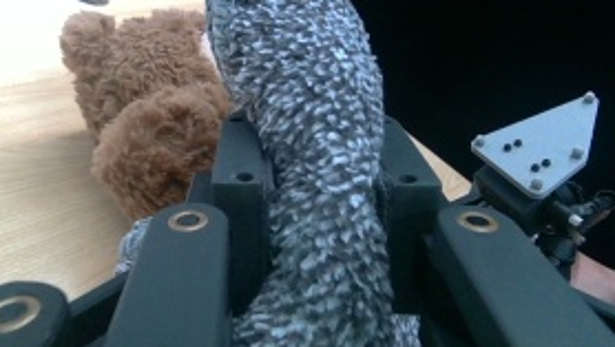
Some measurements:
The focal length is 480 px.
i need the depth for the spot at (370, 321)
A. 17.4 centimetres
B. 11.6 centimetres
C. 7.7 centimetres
C
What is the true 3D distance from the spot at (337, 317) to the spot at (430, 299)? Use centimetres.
1.6 centimetres
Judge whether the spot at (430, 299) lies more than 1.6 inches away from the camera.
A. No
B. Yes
B
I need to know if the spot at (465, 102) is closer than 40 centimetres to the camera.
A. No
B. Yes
A
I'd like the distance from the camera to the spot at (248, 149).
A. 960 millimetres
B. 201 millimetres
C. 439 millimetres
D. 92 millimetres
D
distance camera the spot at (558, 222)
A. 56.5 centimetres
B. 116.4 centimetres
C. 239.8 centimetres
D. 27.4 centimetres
D
